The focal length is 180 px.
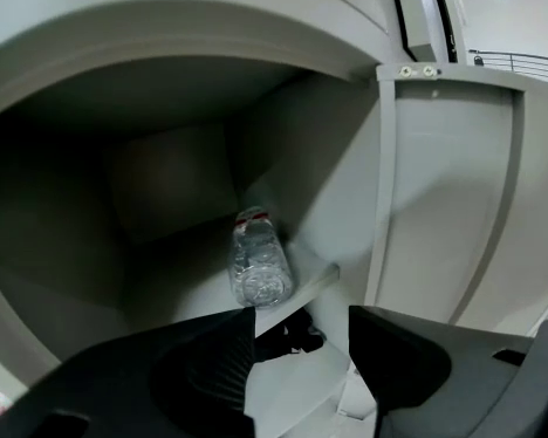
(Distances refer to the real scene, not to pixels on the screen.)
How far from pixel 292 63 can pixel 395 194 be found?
117 mm

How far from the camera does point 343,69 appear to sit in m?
0.088

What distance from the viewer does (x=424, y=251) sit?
0.375 feet

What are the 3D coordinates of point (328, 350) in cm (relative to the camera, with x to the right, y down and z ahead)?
(10.1, 26.3, 28.8)

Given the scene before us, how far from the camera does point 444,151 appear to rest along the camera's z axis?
0.083 metres

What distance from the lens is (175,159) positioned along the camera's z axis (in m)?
0.379

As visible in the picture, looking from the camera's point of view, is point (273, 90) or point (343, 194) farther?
point (273, 90)

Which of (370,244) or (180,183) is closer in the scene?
(370,244)

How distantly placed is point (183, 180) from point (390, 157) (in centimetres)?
42.2

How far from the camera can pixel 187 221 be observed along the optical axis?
1.420 ft

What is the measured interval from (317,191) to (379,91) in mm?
129

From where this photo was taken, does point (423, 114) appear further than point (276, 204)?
No

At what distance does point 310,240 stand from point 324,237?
0.105 feet

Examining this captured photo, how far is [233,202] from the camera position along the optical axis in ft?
1.555

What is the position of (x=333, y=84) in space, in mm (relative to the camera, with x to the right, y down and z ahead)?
(52, -129, 139)

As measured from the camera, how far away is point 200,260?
0.297m

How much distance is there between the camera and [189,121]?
0.302 m
